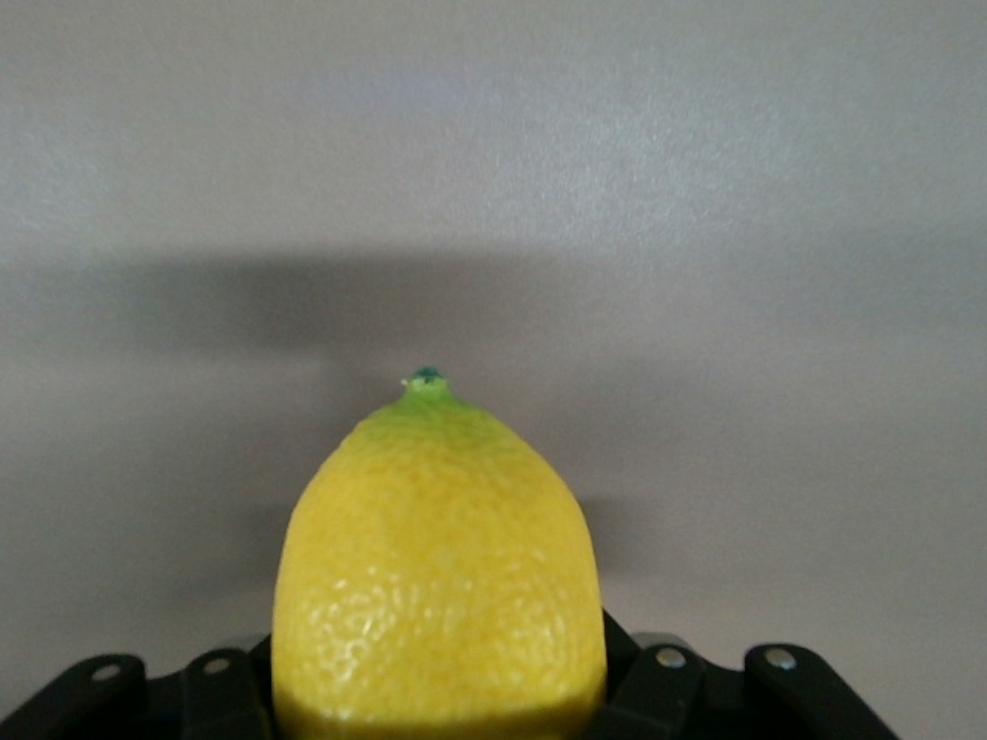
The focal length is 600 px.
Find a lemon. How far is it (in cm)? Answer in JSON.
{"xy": [440, 612], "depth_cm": 9.2}
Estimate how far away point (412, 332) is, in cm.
18.0
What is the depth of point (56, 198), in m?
0.170
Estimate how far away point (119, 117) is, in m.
0.166
